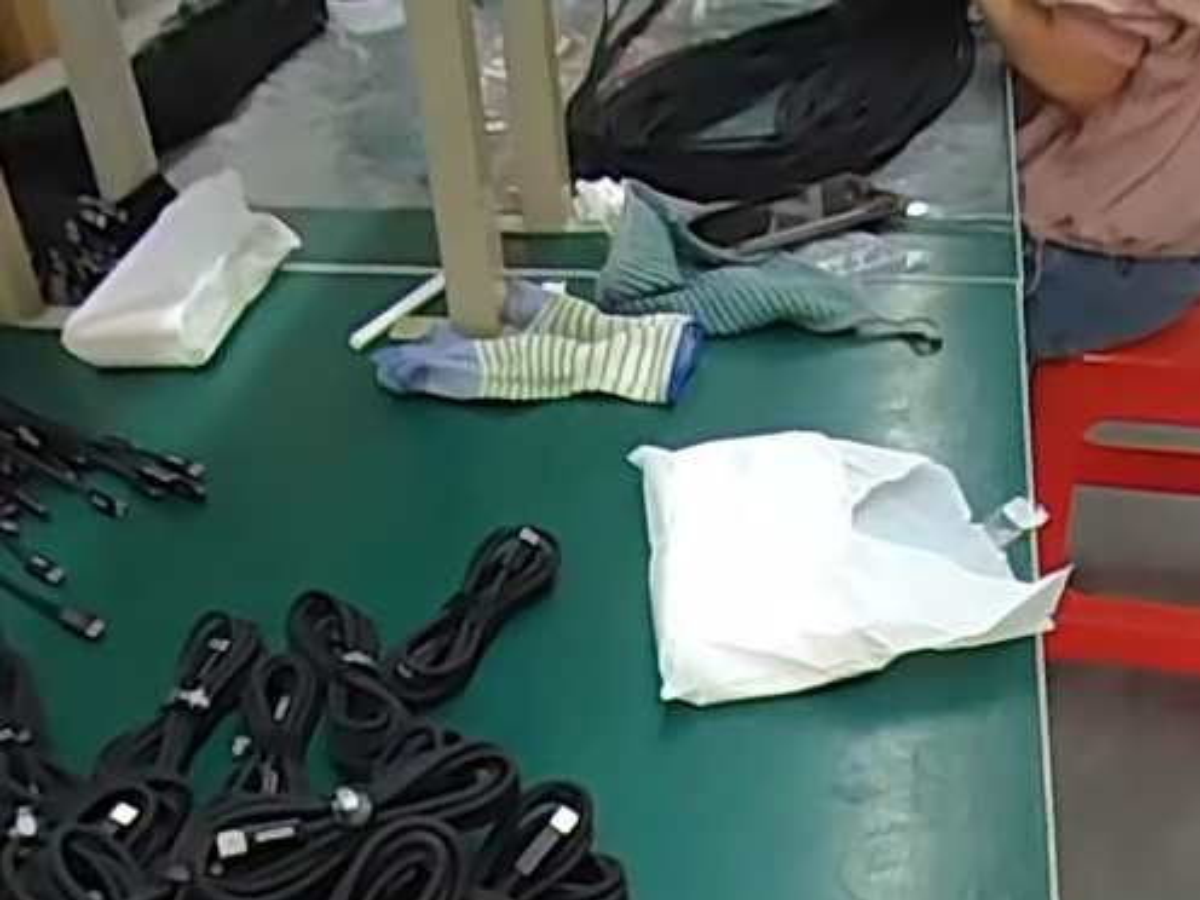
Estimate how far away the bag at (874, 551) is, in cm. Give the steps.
Opposite edges: (654, 628), (1070, 570)
Physical size ≈ 19.5 cm
Size in pixels = √((1070 − 654)² + (628 − 570)²) = 420 px
Focal length ≈ 1390 px
Distance from the camera = focal length × physical size / size in pixels = 1390 × 19.5 / 420 = 64.5 cm
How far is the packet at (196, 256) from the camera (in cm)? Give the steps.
Opposite edges: (236, 172), (72, 355)
Physical size ≈ 16.1 cm
Size in pixels = √((236 − 72)² + (355 − 172)²) = 246 px
Distance from the camera = focal length × physical size / size in pixels = 1390 × 16.1 / 246 = 91.0 cm
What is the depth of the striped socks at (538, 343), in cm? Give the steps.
Opposite edges: (376, 351), (695, 361)
Physical size ≈ 19.0 cm
Size in pixels = √((695 − 376)² + (361 − 351)²) = 319 px
Distance from the camera = focal length × physical size / size in pixels = 1390 × 19.0 / 319 = 82.8 cm
